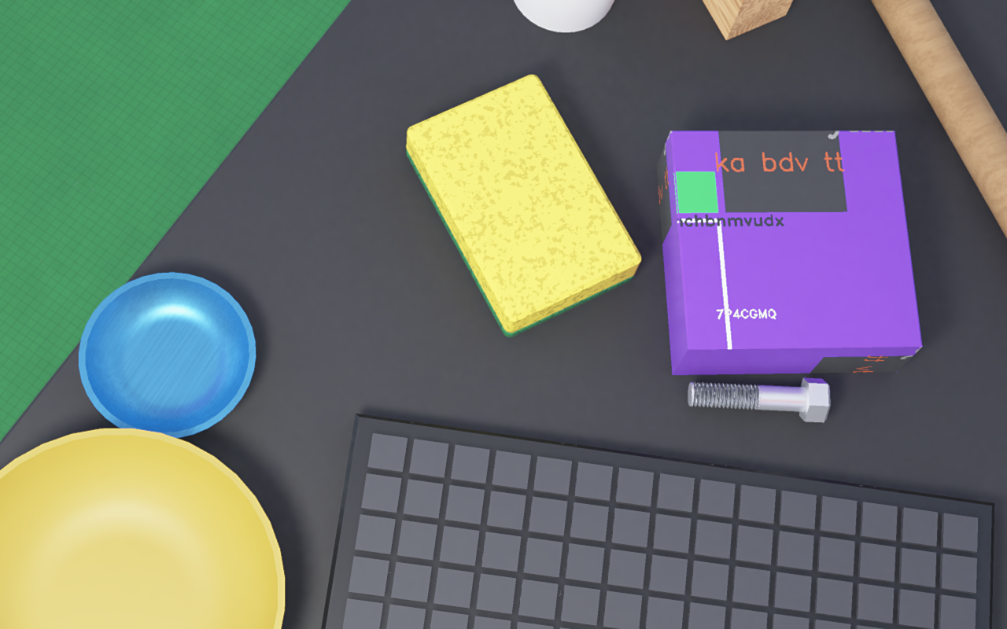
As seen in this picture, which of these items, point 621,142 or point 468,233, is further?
point 621,142

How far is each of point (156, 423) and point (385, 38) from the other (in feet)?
0.755

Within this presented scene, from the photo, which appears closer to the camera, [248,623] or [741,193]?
[248,623]

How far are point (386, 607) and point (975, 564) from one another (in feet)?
0.884

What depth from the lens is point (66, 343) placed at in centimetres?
157.0

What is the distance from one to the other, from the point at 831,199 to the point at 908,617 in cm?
19.7

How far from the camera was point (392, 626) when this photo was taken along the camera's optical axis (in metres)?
0.715

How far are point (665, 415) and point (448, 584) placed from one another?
0.441 ft

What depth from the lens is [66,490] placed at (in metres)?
0.727

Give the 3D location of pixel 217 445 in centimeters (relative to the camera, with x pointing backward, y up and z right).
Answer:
(-75.3, -6.1, -13.2)

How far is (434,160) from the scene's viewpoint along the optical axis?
78.0 cm

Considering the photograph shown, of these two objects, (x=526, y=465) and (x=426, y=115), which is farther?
(x=426, y=115)

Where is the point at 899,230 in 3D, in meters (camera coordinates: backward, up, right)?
(-0.771, 0.040, 0.187)

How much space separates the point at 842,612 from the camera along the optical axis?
0.733m

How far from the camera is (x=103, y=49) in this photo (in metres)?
1.676

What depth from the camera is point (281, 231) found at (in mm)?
790

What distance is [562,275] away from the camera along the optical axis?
0.766 meters

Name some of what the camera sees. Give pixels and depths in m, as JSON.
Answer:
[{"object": "bowl", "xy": [167, 354], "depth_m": 0.761}, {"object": "bolt", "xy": [766, 397], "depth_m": 0.766}]
